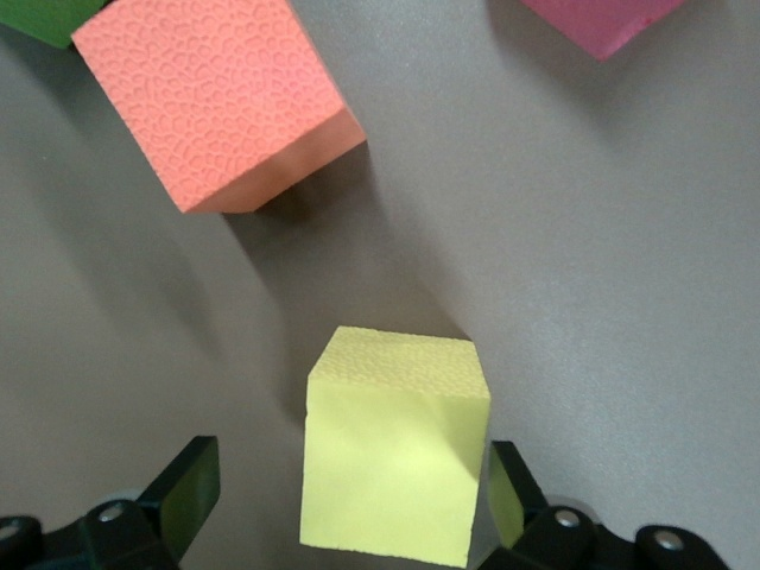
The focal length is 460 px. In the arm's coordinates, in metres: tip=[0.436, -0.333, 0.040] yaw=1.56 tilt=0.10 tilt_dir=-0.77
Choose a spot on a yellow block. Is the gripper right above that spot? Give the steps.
Yellow block: pixel (398, 451)
Spot straight below the gripper: (354, 464)
Offset right in the image ≈ 0.017 m
Offset up in the image ≈ 0.012 m
Image right, in the arm's axes = (cos(yaw), sin(yaw)) = (cos(1.56), sin(1.56)) = (0.011, 1.000)
Image up, in the arm's axes = (-sin(yaw), cos(yaw)) = (-1.000, 0.011)
Move = offset right × image right + offset up × image up = 0.017 × (0.011, 1.000) + 0.012 × (-1.000, 0.011) = (-0.012, 0.017) m
Goal = tip + move = (0.436, -0.333) + (-0.012, 0.017) = (0.424, -0.316) m
Distance to move = √((-0.012)² + 0.017²) = 0.021 m
Lined up (within 0.02 m)? 0.021 ≥ 0.02, so no
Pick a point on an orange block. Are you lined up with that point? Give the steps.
Orange block: pixel (220, 95)
Spot straight below the gripper: (354, 464)
Offset right in the image ≈ -0.032 m
Offset up in the image ≈ 0.123 m
Image right, in the arm's axes = (cos(yaw), sin(yaw)) = (cos(1.56), sin(1.56)) = (0.011, 1.000)
Image up, in the arm's axes = (-sin(yaw), cos(yaw)) = (-1.000, 0.011)
Move = offset right × image right + offset up × image up = -0.032 × (0.011, 1.000) + 0.123 × (-1.000, 0.011) = (-0.123, -0.031) m
Goal = tip + move = (0.436, -0.333) + (-0.123, -0.031) = (0.313, -0.364) m
Distance to move = √((-0.123)² + (-0.031)²) = 0.127 m
Lined up (within 0.02 m)? 0.127 ≥ 0.02, so no
